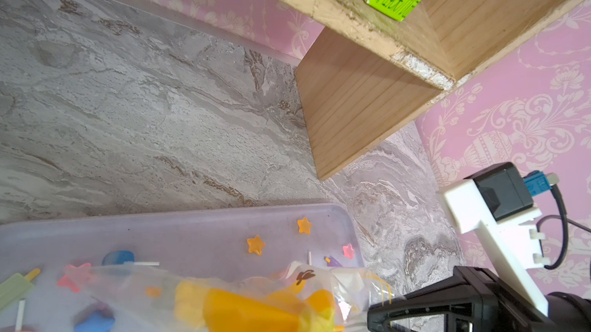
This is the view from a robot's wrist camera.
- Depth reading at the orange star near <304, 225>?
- about 34.1 cm
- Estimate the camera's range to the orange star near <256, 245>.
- about 29.3 cm
